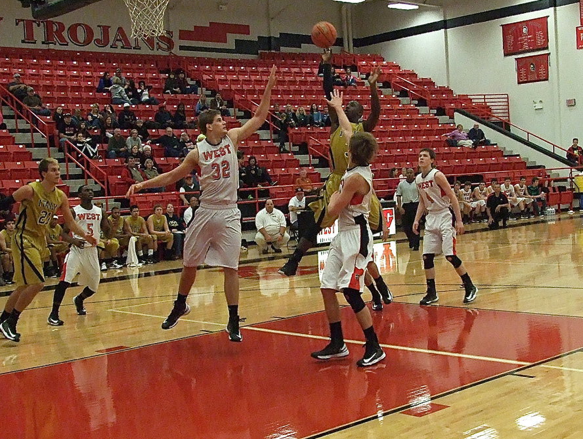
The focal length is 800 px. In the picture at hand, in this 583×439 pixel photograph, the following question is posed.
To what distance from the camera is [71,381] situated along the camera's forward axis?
565 cm

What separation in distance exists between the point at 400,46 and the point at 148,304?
2351 cm

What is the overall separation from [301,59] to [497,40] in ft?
22.5

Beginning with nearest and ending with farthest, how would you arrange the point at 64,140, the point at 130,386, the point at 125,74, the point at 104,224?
the point at 130,386, the point at 104,224, the point at 64,140, the point at 125,74

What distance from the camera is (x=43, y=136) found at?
17.7m

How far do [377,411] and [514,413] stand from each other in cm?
74

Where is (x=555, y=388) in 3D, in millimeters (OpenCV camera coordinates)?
(1592, 1024, 4931)

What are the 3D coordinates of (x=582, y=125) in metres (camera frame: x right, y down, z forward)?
(9.22, -2.99, 25.70)

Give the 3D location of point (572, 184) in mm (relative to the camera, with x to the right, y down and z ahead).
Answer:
(8142, -1034, 23476)

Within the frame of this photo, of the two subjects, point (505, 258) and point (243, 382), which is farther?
point (505, 258)

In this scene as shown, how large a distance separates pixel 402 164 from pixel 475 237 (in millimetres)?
5450

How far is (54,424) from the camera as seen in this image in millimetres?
4597

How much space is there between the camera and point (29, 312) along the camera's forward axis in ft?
30.5

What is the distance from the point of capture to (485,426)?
4.25 metres

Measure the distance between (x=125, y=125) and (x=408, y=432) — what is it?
15341 mm

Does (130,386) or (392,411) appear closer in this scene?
(392,411)

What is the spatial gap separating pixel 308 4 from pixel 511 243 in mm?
17994

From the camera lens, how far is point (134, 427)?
4.48 metres

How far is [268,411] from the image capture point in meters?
4.68

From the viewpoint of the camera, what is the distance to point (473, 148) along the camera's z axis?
24.6 m

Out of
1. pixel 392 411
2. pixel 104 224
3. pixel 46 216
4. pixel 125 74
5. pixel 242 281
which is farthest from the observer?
pixel 125 74

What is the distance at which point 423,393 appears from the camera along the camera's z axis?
4.95 metres

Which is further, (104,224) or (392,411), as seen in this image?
(104,224)
